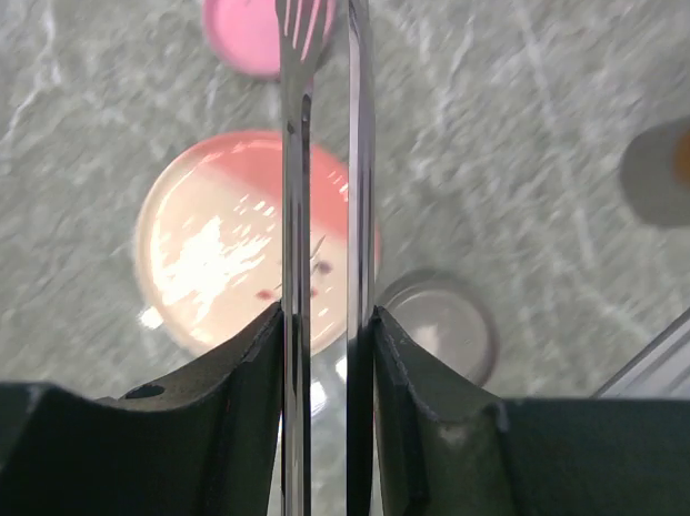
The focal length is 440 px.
Operator: how far between the surface at (243,506) and the surface at (256,74)
(Unit: m) Use a full sentence.
Robot: The vector from the surface at (243,506) to the surface at (256,74) has a length of 0.364 metres.
Operator: For this image, determine the depth of the surface at (243,506). (Unit: m) Tell me briefly.
Robot: The surface at (243,506) is at a depth of 0.087 metres.
Operator: Between the surface at (329,171) and the surface at (671,42), what's the distance, in m? Use a full sentence.
Robot: The surface at (671,42) lies at a distance from the surface at (329,171) of about 0.376 metres.
Operator: In three-dimensional space, how far apart are the surface at (559,118) and the surface at (492,18), in m? Use a full sentence.
Robot: Measured in 3D, the distance from the surface at (559,118) to the surface at (492,18) is 0.116 metres.
Operator: Can you tell how far the surface at (559,118) is from the camera, in m? Use a full sentence.
Robot: Measured from the camera, the surface at (559,118) is 0.425 metres away.
Operator: Tell me which of the surface at (671,42) and the surface at (256,74) sits nearer to the lens. Use a full sentence.
Robot: In the depth comparison of the surface at (671,42) and the surface at (256,74), the closer one is the surface at (256,74).
Operator: What is the depth value of the surface at (329,171), in m? Use a full sentence.
Robot: The z-distance from the camera to the surface at (329,171) is 0.390 metres.
Operator: How far does the surface at (492,18) lie from the point of view of this shot, in m? Use a full sentence.
Robot: Looking through the camera, the surface at (492,18) is about 0.416 metres away.
